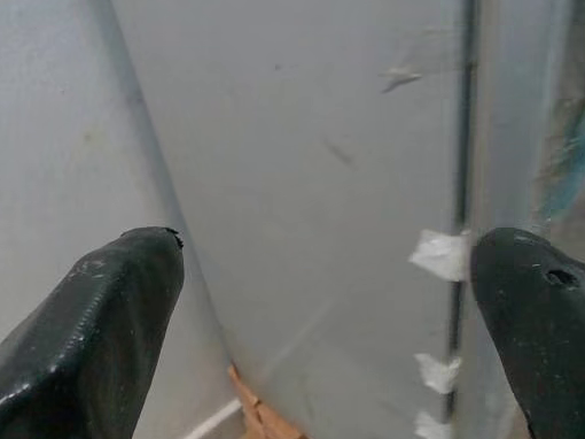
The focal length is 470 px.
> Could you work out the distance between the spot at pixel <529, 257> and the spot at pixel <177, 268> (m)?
0.070 meters
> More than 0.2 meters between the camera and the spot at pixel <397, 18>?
yes
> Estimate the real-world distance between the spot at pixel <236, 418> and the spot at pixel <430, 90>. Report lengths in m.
0.821 meters
